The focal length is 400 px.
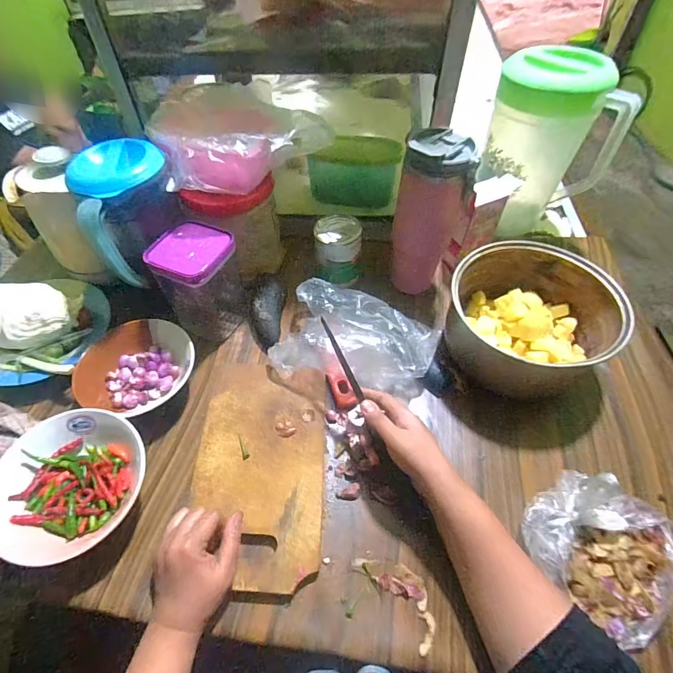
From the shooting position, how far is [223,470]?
471mm

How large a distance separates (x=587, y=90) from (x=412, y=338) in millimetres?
428

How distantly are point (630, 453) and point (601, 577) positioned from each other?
17.0 centimetres

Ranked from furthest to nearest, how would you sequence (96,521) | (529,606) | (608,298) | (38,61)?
(38,61), (608,298), (96,521), (529,606)

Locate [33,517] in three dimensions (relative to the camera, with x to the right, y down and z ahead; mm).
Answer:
(-333, 199, 412)

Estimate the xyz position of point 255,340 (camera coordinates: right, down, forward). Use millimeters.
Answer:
(-128, 7, 608)

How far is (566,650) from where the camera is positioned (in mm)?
339

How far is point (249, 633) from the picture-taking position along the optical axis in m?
0.389

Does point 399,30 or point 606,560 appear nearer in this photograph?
point 606,560

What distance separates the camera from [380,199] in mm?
722

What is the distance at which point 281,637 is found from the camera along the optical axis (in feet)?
1.284

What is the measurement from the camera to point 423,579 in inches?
16.73

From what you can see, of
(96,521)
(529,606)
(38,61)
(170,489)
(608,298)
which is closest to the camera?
(529,606)

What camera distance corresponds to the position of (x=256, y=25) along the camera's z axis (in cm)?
51.2

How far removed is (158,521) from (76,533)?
0.272 ft

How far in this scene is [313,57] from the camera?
0.532 metres

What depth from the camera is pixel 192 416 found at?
53.1 cm

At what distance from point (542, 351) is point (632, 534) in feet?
0.732

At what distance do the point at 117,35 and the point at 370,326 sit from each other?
0.518 meters

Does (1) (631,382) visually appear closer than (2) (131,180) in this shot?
No

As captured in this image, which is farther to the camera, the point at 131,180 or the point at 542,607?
the point at 131,180

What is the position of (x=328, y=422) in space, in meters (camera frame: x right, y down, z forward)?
(-0.013, 0.114, 0.523)

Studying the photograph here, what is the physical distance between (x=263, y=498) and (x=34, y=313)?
40.9 centimetres
